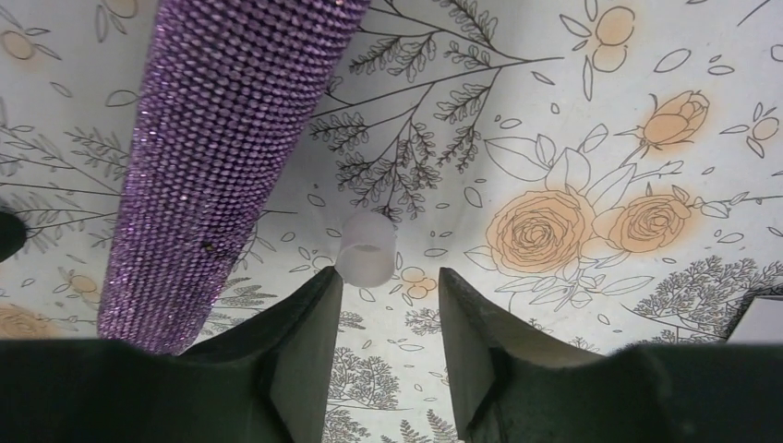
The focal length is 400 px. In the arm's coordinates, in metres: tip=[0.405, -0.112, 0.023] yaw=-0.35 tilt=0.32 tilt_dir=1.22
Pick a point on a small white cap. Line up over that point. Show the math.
Small white cap: pixel (367, 248)
Going straight down, the gripper lands at: (387, 258)
Gap right in the picture ≈ -0.007 m
Gap up in the picture ≈ 0.018 m
Picture right, in the arm's axes = (cos(yaw), sin(yaw)) = (cos(-0.35), sin(-0.35)) = (0.939, -0.343)
Picture up, in the arm's axes = (-sin(yaw), cos(yaw)) = (0.343, 0.939)
Move = gap right * picture right + gap up * picture up = -0.007 * (0.939, -0.343) + 0.018 * (0.343, 0.939) = (0.000, 0.019) m
New position = tip + move = (0.405, -0.112) + (0.000, 0.019) = (0.405, -0.093) m
Length of the move = sqrt(0.000^2 + 0.019^2) = 0.019 m
Lined up before the move (within 0.02 m)? 0.019 < 0.02, so yes
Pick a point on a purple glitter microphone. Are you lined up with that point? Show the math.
Purple glitter microphone: pixel (246, 54)
Going straight down, the gripper lands at: (387, 258)
Gap right in the picture ≈ -0.028 m
Gap up in the picture ≈ 0.082 m
Picture right, in the arm's axes = (cos(yaw), sin(yaw)) = (cos(-0.35), sin(-0.35)) = (0.939, -0.343)
Picture up, in the arm's axes = (-sin(yaw), cos(yaw)) = (0.343, 0.939)
Move = gap right * picture right + gap up * picture up = -0.028 * (0.939, -0.343) + 0.082 * (0.343, 0.939) = (0.002, 0.087) m
New position = tip + move = (0.405, -0.112) + (0.002, 0.087) = (0.407, -0.025) m
Length of the move = sqrt(0.002^2 + 0.087^2) = 0.087 m
Lined up (within 0.02 m)? 0.087 >= 0.02, so no
